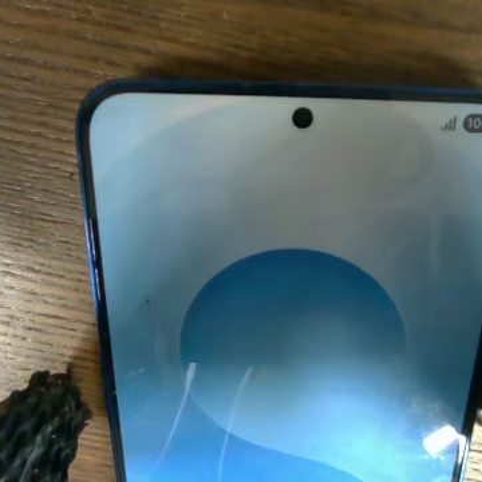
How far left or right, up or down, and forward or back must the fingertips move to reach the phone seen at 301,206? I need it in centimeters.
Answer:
Right by 0.3cm, up by 4.4cm and forward by 0.0cm.
